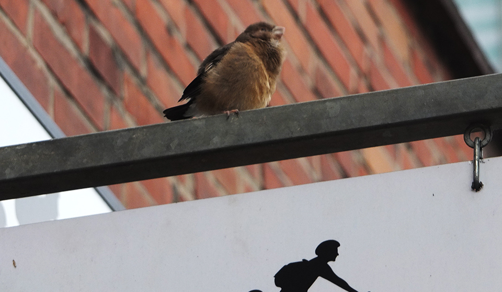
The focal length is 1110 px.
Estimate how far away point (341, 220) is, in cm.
62.0
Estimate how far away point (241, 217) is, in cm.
63.0
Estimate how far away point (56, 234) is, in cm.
64.3
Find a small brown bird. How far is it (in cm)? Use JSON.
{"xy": [235, 75], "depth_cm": 99.8}
